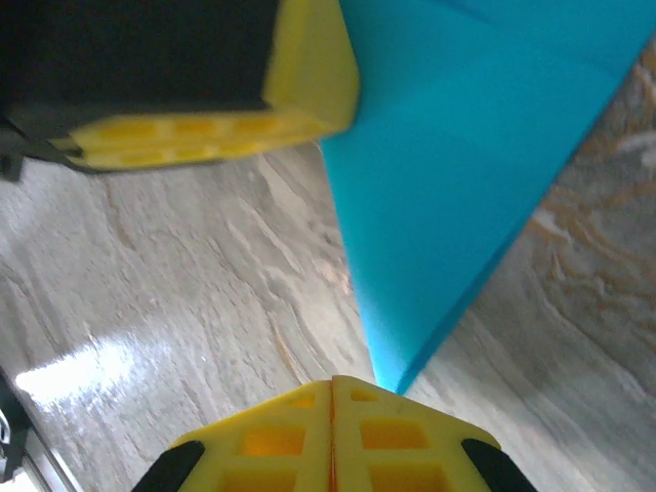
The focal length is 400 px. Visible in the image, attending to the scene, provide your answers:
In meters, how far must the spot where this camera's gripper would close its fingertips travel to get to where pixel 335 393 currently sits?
0.013

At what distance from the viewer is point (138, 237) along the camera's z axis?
0.542 feet

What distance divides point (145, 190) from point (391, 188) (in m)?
0.105

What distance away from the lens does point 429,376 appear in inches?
4.17

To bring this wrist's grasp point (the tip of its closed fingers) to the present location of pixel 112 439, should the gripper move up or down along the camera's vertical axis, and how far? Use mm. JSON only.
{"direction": "down", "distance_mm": 64}

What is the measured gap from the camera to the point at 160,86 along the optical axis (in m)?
0.061

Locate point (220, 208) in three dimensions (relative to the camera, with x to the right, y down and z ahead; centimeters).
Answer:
(-3.7, -1.3, 13.7)

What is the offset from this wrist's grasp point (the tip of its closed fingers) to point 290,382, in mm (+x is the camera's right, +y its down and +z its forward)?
(-14, 10, 39)

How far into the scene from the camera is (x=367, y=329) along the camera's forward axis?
0.112 meters

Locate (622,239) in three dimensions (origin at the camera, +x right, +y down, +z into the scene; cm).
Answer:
(5.9, -0.1, 7.9)

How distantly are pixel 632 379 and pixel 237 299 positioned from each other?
11.1 cm

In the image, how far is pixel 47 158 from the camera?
7.8cm

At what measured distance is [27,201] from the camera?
0.215 m

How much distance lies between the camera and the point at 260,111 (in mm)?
71

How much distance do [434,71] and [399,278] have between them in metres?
0.051

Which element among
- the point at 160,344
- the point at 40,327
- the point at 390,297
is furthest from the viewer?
the point at 40,327

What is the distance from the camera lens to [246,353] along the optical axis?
0.141 metres

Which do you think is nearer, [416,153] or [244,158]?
[416,153]

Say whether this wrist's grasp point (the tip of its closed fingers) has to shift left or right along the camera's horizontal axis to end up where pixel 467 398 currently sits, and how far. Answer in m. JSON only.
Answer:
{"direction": "right", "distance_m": 0.034}

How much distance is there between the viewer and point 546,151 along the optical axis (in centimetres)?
8.3

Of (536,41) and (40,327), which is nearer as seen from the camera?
(536,41)

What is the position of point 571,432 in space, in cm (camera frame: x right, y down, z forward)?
(5.5, 4.2, 8.9)

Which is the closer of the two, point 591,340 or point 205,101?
point 205,101

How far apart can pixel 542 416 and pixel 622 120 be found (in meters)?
0.066

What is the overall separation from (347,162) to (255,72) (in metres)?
0.045

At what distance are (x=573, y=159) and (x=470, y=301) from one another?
38mm

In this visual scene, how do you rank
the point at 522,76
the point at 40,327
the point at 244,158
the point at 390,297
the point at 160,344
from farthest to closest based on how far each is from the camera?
the point at 40,327, the point at 160,344, the point at 244,158, the point at 390,297, the point at 522,76
